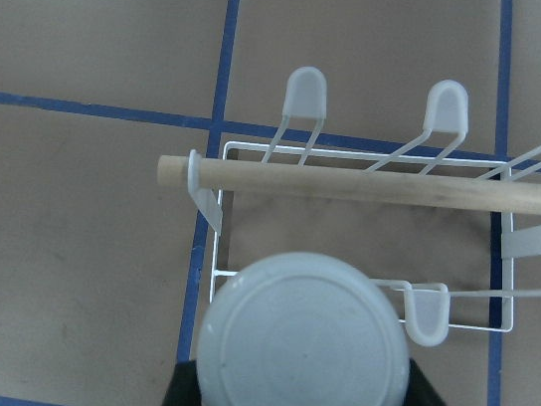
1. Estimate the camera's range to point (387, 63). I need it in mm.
398 mm.
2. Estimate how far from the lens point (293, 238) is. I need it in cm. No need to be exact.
37 cm.
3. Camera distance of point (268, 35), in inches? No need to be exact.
16 in.
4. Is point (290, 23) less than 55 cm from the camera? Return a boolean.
True
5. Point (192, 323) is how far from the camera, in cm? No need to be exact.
35 cm.
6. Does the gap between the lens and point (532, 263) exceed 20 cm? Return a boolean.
True
